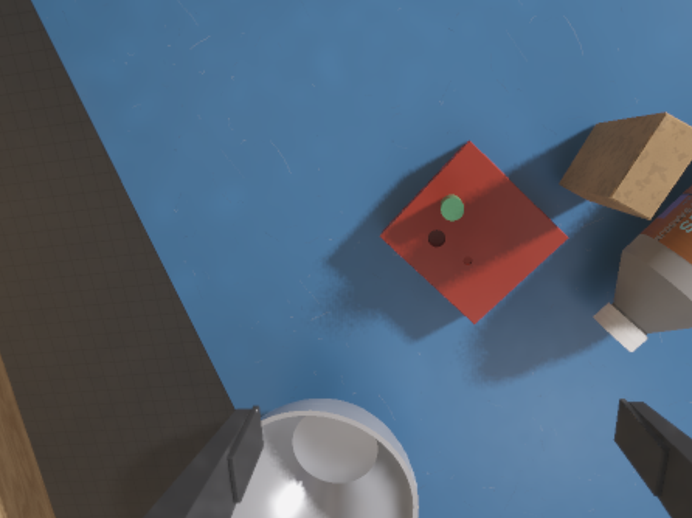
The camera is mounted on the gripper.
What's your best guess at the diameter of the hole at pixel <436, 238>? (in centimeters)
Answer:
1.1 centimetres
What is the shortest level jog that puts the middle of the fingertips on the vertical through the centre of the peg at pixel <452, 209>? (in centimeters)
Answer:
3.3 centimetres
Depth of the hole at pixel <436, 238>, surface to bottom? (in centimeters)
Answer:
0.9 centimetres
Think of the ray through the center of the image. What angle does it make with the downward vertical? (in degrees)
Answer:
17°
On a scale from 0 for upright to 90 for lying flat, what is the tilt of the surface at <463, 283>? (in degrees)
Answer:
90°
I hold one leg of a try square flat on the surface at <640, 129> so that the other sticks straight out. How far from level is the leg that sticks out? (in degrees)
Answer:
0°
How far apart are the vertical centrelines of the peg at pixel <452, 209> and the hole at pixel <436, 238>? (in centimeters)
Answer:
2.3 centimetres
